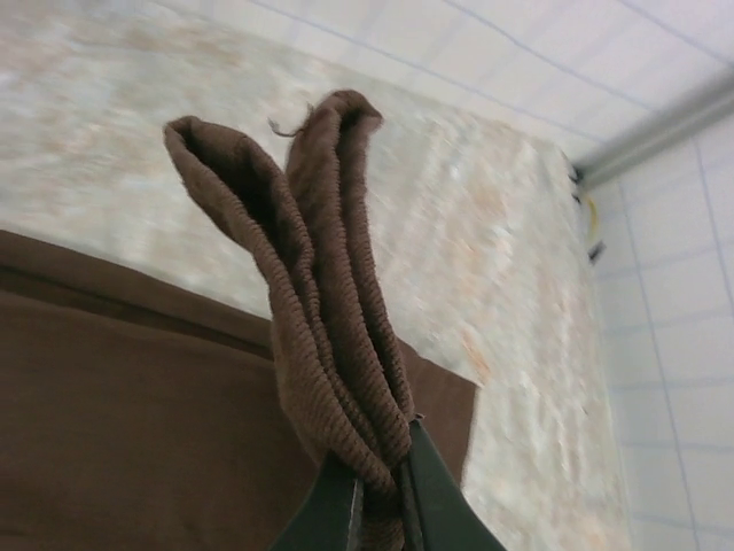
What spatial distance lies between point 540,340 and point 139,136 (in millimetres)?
432

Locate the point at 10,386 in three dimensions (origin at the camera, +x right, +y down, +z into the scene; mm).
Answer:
(-221, 67, 273)

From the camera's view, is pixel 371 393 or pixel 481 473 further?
pixel 481 473

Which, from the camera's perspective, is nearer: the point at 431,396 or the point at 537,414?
the point at 431,396

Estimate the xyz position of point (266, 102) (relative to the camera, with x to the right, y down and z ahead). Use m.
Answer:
(-0.099, -0.163, 0.421)

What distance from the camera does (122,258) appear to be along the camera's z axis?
32.7cm

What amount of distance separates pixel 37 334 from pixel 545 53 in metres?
0.507

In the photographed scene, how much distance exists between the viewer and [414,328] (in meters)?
0.421

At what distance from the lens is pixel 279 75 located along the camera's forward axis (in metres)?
0.436

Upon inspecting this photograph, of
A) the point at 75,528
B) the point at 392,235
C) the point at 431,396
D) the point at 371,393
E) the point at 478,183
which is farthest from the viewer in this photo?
the point at 478,183

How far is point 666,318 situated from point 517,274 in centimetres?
19.7

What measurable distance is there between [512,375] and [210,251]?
12.27 inches

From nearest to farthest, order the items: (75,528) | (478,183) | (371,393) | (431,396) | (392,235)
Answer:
(371,393) → (75,528) → (431,396) → (392,235) → (478,183)

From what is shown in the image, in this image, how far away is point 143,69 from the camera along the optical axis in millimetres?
377

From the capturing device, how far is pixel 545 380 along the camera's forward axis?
0.474m

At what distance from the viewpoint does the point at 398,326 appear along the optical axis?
1.359 ft

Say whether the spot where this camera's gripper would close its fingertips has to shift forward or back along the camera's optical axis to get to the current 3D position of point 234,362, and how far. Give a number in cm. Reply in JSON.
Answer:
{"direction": "forward", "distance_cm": 23.9}

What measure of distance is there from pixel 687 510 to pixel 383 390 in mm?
569

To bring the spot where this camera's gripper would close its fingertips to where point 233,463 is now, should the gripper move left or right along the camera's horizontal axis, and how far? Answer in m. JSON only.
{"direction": "left", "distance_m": 0.099}

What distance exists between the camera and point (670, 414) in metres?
0.510

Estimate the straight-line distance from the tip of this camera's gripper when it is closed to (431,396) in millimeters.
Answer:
321

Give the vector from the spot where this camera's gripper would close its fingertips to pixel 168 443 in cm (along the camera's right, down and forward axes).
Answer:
(-13.9, 7.7, 20.6)

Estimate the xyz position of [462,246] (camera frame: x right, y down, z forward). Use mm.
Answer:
(96, -32, 477)

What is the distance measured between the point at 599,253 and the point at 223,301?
20.42 inches

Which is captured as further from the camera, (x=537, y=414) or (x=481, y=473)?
(x=537, y=414)

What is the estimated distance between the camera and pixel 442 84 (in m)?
0.502

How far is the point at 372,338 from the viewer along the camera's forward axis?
88mm
